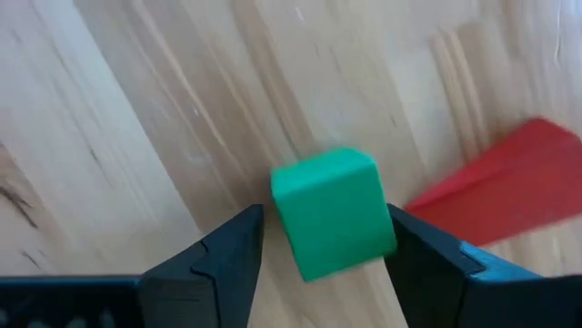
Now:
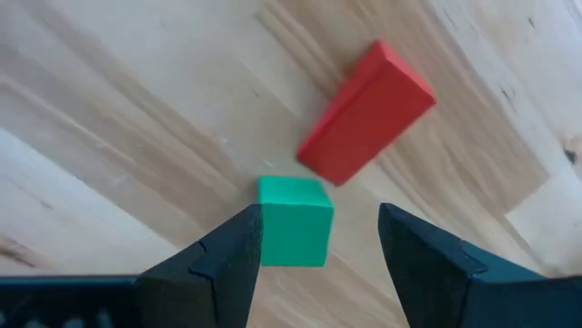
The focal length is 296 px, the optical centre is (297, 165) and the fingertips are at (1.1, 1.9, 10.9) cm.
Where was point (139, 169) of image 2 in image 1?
[223, 155]
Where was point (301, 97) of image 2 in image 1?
[438, 145]
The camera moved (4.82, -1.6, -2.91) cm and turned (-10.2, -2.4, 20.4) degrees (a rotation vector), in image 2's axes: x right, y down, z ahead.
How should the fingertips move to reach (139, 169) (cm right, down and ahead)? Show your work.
In image 1: (223, 155)
Lens distortion: small
With the camera's turn undone = (223, 155) rotated by (10.2, 2.4, -20.4) degrees = (227, 128)
Shift in x = 227 - 139 = 88 px
Pixels from centre = 227 - 297 = -70 px
Depth = (focal length * move right - pixels from centre * move ahead) / shift = (296 * 4.82 - (-70) * (-2.91)) / 88 = (1426.72 - 203.7) / 88 = 1223.02 / 88 = 13.9 cm
Right of the camera = (x - centre x) * depth / focal length = (139 - 297) * 13.9 / 296 = -7.4 cm
Down from the camera = (y - centre y) * depth / focal length = (169 - 165) * 13.9 / 296 = 0.2 cm
From the fingertips = (right, down, depth) - fingertips = (-7.4, 0.2, 13.9) - (1.1, 1.9, 10.9) = (-8.5, -1.7, 3.0) cm
Would the fingertips close on that exact spot? no
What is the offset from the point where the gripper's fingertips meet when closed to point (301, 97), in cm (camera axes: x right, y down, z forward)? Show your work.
In image 1: (438, 145)
Lens distortion: small
With the camera's turn undone = (438, 145) rotated by (10.2, 2.4, -20.4) degrees = (433, 37)
Shift in x = 433 - 301 = 132 px
Pixels from centre = 433 - 297 = 136 px
Depth = (focal length * move right - pixels from centre * move ahead) / shift = (296 * 4.82 - 136 * (-2.91)) / 132 = (1426.72 - (-395.76)) / 132 = 1822.48 / 132 = 13.8 cm
Right of the camera = (x - centre x) * depth / focal length = (301 - 297) * 13.8 / 296 = 0.2 cm
Down from the camera = (y - centre y) * depth / focal length = (97 - 165) * 13.8 / 296 = -3.2 cm
From the fingertips = (right, down, depth) - fingertips = (0.2, -3.2, 13.8) - (1.1, 1.9, 10.9) = (-0.9, -5.1, 2.9) cm
Would the fingertips close on that exact spot? no
